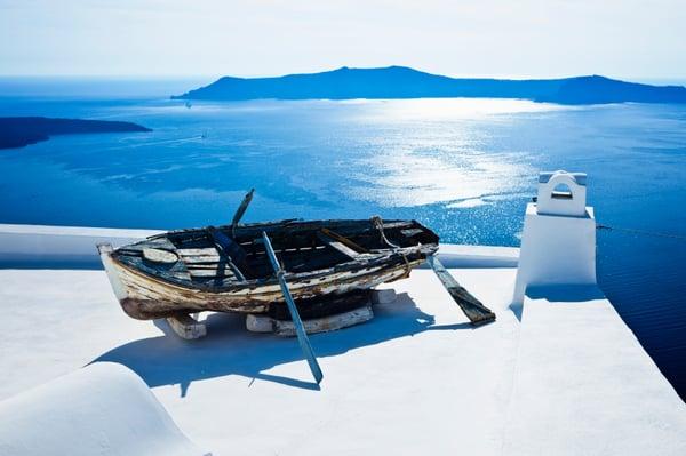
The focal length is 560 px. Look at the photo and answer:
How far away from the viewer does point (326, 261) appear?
668 cm

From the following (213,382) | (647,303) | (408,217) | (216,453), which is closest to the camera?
(216,453)

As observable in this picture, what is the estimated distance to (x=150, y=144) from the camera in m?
45.6

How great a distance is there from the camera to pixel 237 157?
38.9 metres

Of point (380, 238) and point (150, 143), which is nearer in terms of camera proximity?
point (380, 238)

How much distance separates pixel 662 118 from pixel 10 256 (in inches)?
2632

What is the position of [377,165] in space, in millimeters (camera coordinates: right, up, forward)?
(2281, 4113, 36750)

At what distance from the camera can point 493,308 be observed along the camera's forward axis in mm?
6051

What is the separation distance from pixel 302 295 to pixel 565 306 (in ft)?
8.01

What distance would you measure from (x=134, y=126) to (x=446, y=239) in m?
44.6

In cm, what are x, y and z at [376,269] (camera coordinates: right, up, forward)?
(35, -43, 588)

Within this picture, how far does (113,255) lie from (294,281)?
1649 mm

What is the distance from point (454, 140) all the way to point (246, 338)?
45186mm

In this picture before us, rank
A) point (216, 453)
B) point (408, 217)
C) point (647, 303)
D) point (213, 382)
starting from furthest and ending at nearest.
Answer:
point (408, 217) > point (647, 303) > point (213, 382) > point (216, 453)

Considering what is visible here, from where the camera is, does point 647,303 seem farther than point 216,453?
Yes

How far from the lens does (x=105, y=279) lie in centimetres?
689

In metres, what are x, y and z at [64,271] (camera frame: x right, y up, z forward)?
(-3.52, -0.55, 7.11)

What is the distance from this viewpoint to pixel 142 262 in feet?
17.2

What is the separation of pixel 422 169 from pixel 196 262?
30.0 meters

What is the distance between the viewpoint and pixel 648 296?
36.2 feet

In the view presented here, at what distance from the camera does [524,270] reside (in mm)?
5719

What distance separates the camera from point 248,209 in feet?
92.1

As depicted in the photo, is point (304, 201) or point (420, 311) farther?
point (304, 201)
